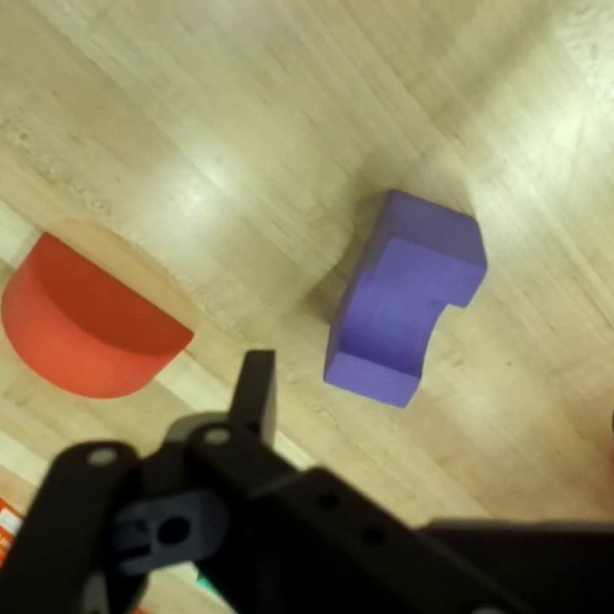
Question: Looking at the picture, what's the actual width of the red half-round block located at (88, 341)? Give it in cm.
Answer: 5.2

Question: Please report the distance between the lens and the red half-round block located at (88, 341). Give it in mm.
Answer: 254

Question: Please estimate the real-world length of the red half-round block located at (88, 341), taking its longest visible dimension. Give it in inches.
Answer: 2.9

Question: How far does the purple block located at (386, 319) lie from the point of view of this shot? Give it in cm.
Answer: 24.3

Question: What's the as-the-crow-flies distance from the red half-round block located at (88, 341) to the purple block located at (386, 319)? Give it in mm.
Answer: 121

